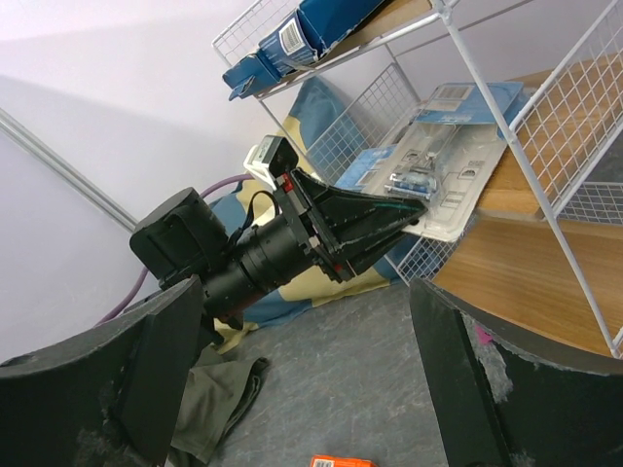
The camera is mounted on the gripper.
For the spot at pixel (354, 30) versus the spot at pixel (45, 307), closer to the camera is the spot at pixel (354, 30).
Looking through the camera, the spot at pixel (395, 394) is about 0.538 metres away.
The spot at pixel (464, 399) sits 0.098 metres from the camera.
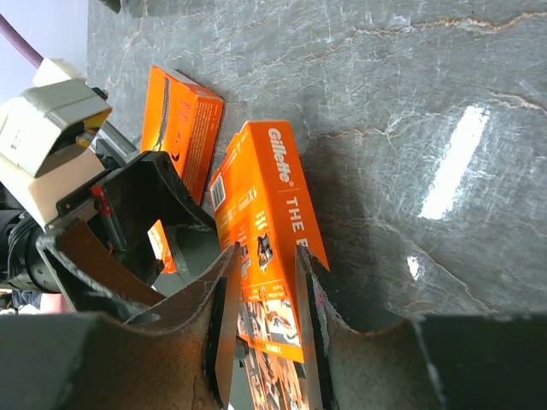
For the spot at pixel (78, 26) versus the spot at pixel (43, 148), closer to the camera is the spot at pixel (43, 148).
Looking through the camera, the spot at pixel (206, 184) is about 0.300 metres away.
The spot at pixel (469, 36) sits 0.133 metres from the camera.
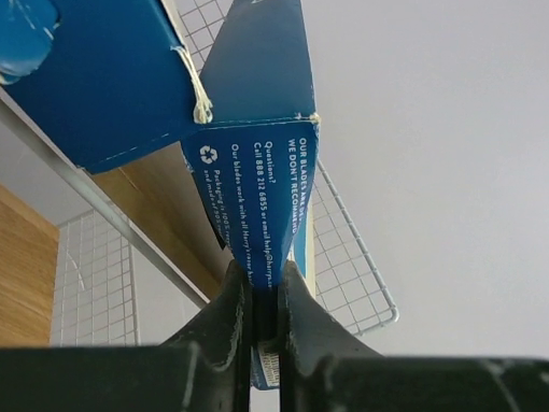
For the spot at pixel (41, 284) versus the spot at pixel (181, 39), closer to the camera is the spot at pixel (181, 39).
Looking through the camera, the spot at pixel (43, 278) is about 0.315 metres away.
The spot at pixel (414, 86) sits 0.477 metres from the camera.
